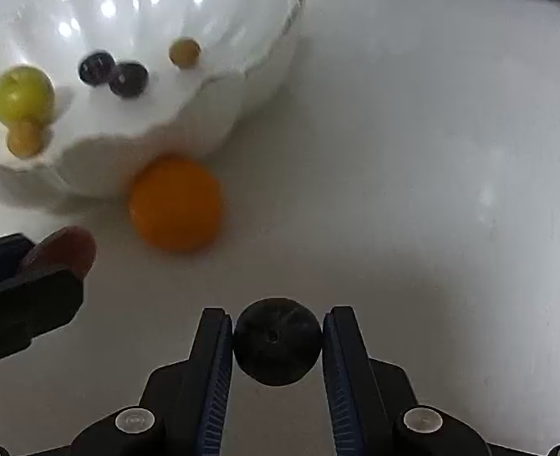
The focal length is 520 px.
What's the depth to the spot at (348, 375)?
9.7 cm
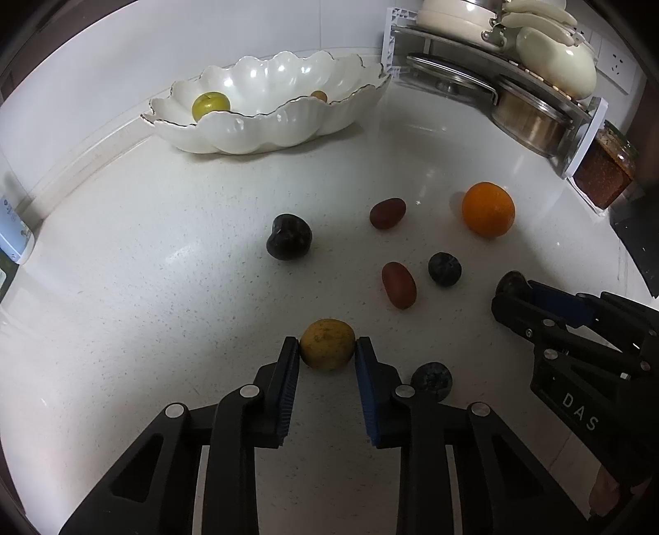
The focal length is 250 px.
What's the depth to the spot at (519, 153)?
26.6 cm
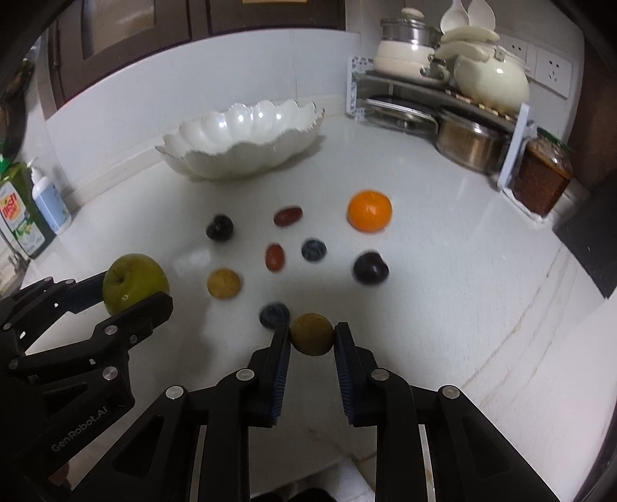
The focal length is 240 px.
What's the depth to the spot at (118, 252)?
23.6 cm
